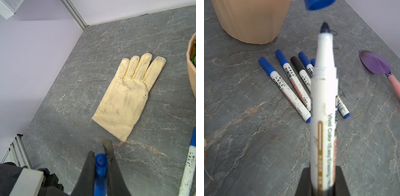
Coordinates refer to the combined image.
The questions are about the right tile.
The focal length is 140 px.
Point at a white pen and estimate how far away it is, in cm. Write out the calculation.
Position in the image: (324, 103)
Endpoints: (310, 122), (335, 122)
Apparent span = 335 - 310 = 25 px
True span ≈ 1.2 cm
Depth = focal length * true span / apparent span = 140 * 1.2 / 25 = 6.7 cm
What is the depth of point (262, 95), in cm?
22.4
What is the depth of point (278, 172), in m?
0.181
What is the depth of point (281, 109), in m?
0.226
